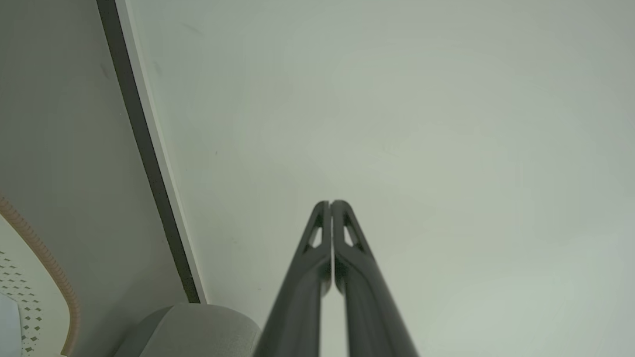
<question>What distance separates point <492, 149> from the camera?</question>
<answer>Somewhere near 26.4 in.</answer>
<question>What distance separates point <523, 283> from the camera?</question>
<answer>Somewhere near 33.3 in.</answer>
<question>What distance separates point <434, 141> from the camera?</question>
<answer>Somewhere near 26.6 in.</answer>
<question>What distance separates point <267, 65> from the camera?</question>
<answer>Somewhere near 24.6 in.</answer>
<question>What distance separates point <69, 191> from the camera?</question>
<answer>Somewhere near 21.1 in.</answer>
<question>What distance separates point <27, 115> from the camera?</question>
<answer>Somewhere near 18.0 in.</answer>
